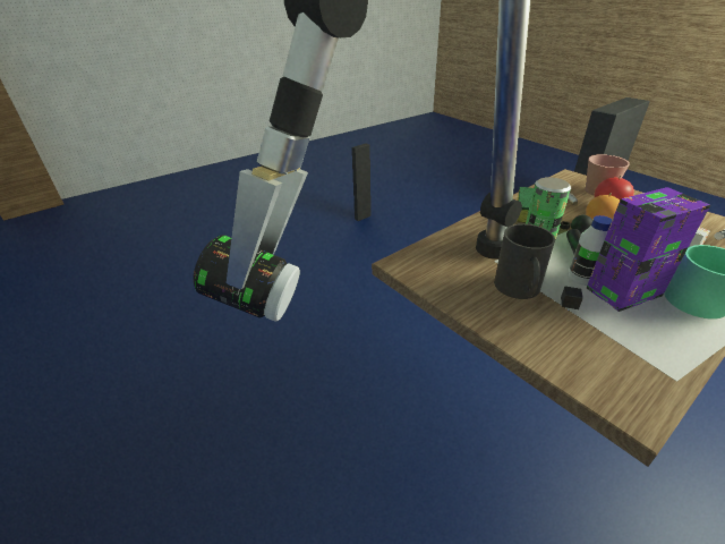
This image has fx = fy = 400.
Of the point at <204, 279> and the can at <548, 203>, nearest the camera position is the point at <204, 279>.
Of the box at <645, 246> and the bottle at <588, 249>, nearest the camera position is the box.
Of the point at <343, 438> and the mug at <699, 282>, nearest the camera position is the mug at <699, 282>.
